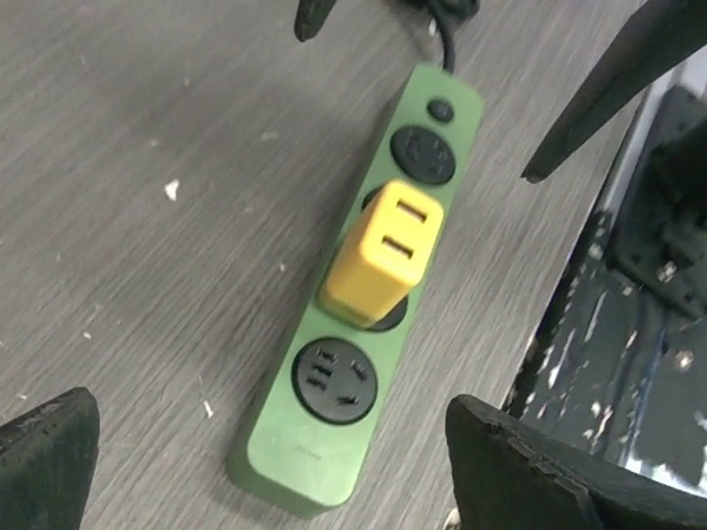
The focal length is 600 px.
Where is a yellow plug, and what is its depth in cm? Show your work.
Pixel: (389, 245)
Edge pixels: (351, 322), (417, 190)
Apparent size = sqrt((417 - 351)**2 + (322 - 190)**2) = 148 px
Real size ~ 5.7 cm
Distance = focal length * real size / apparent size = 600 * 5.7 / 148 = 23.1 cm
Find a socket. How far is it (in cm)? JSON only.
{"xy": [299, 455], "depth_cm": 22.2}
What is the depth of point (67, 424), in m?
0.13
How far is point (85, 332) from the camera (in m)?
0.24
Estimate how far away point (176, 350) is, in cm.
25.3
